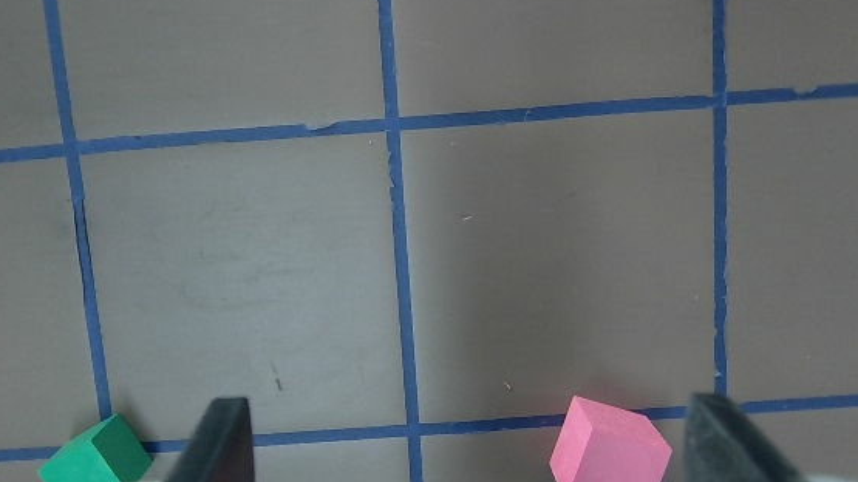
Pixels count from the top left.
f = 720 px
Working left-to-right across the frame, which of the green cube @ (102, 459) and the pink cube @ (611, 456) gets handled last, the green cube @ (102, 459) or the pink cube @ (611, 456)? the pink cube
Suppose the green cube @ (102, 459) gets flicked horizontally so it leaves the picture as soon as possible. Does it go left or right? left
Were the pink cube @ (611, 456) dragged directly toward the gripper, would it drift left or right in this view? left
